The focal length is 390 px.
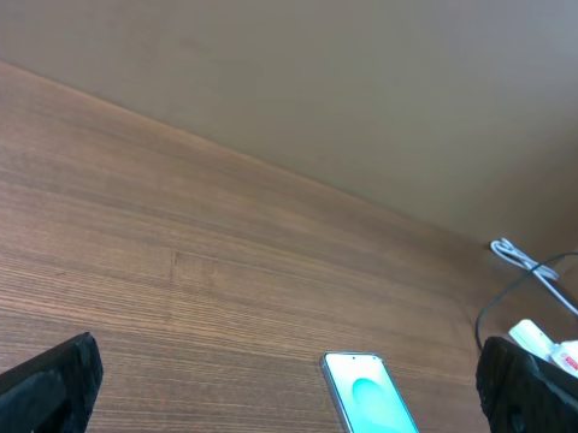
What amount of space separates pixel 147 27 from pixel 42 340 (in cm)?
41.6

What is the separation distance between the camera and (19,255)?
0.288 metres

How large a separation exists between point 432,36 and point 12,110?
56.2 cm

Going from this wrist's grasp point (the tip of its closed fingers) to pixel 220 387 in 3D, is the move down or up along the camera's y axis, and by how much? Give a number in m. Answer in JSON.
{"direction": "down", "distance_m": 0.090}

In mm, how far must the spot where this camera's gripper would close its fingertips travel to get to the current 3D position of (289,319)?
286

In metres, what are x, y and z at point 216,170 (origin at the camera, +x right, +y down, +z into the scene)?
(-0.101, -0.064, 0.544)

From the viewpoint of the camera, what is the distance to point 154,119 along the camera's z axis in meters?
0.576

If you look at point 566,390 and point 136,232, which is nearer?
point 566,390

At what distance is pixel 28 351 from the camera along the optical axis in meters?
0.237

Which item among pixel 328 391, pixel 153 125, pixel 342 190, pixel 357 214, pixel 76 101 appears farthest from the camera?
pixel 342 190

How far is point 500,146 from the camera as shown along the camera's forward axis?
72.9 centimetres

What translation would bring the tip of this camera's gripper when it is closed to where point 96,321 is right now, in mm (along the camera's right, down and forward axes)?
(-136, 40, 180)

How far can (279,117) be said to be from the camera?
61.4 cm

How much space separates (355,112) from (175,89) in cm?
28.2

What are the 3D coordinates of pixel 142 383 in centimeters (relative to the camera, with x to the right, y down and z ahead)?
(-9.6, 10.9, 25.6)

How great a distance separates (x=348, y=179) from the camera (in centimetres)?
71.0

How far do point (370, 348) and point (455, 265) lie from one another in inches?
14.74

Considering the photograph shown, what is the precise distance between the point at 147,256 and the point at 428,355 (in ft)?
1.046

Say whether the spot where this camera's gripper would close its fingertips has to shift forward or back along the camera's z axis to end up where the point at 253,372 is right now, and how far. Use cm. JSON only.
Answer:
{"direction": "forward", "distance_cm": 20.9}

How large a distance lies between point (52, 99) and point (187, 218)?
24.3 centimetres

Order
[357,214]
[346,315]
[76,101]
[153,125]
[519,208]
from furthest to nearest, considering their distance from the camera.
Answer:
[519,208] → [357,214] → [153,125] → [76,101] → [346,315]

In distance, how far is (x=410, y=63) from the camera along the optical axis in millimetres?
600

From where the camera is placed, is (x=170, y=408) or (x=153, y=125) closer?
(x=170, y=408)

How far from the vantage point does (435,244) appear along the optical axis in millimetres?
731

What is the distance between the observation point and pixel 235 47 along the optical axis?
54.1cm

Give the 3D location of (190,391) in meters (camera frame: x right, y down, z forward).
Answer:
(-0.067, 0.120, 0.267)
